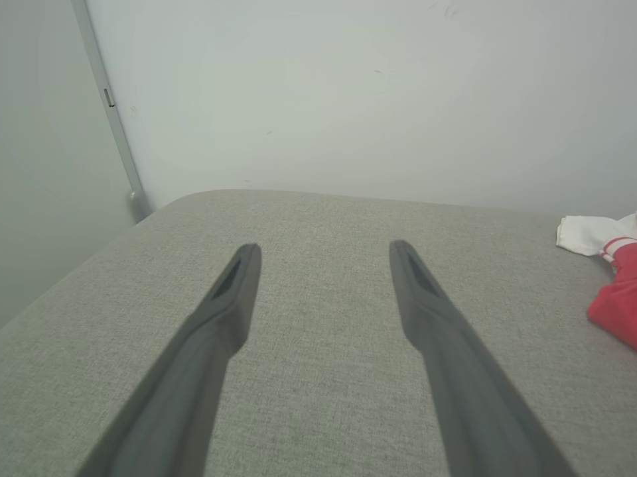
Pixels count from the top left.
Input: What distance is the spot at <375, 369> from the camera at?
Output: About 22.6 centimetres.
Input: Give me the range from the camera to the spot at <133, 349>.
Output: About 25.6 centimetres.
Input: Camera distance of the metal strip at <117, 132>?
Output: About 69.6 centimetres.
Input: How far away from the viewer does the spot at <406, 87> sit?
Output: About 54.2 centimetres.
